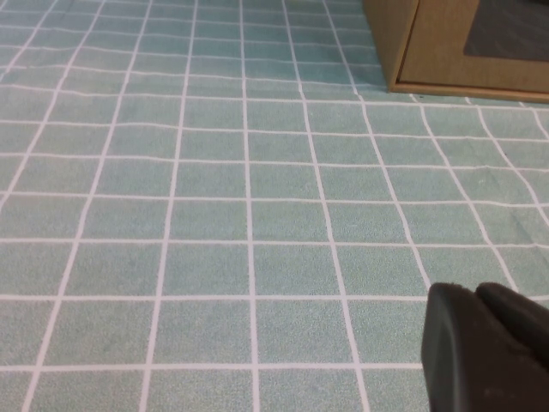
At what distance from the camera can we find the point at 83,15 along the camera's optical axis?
331 mm

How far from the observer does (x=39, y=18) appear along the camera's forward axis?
323 mm

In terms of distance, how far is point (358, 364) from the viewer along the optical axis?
154 mm

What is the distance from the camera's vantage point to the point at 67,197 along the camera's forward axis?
201 millimetres

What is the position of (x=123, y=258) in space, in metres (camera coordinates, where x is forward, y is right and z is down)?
(0.179, -0.052, 0.016)

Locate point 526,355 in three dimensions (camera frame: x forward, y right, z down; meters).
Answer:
(0.086, 0.041, 0.023)

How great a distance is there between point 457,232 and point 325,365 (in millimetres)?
83

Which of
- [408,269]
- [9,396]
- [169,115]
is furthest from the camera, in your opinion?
[169,115]

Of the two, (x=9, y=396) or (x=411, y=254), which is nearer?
(x=9, y=396)

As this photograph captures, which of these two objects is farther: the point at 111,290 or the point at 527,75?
the point at 527,75

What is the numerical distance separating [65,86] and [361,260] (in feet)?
0.577

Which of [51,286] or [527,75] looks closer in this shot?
[51,286]

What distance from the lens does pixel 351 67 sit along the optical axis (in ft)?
0.991

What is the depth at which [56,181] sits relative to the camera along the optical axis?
0.207m

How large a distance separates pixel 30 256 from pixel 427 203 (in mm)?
150

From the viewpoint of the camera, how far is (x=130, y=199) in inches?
7.94

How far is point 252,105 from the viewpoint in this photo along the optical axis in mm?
263

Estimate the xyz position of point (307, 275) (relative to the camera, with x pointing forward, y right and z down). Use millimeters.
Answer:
(179, 11, 22)

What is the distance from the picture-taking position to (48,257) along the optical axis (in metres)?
0.177

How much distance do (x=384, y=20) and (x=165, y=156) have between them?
162mm

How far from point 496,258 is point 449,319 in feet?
0.349

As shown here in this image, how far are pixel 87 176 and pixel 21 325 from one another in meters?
0.073

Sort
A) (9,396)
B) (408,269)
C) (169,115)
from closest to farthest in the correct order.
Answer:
1. (9,396)
2. (408,269)
3. (169,115)
